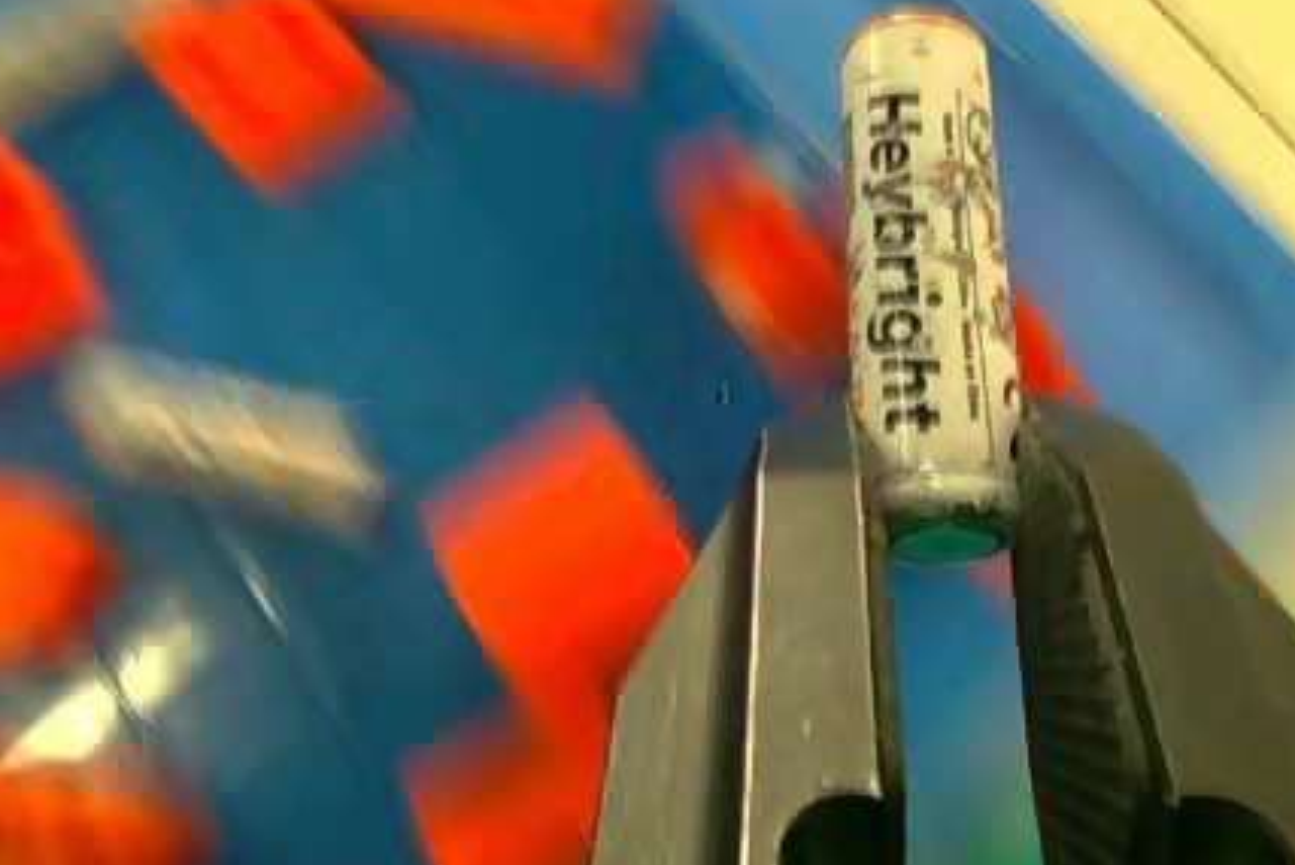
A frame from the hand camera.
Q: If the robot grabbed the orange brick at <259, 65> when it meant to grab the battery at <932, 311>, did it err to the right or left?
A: left
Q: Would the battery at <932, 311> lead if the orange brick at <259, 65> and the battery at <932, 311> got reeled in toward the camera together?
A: yes
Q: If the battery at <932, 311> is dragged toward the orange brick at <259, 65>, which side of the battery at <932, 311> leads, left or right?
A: left
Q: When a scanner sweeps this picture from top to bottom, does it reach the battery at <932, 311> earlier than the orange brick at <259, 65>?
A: no
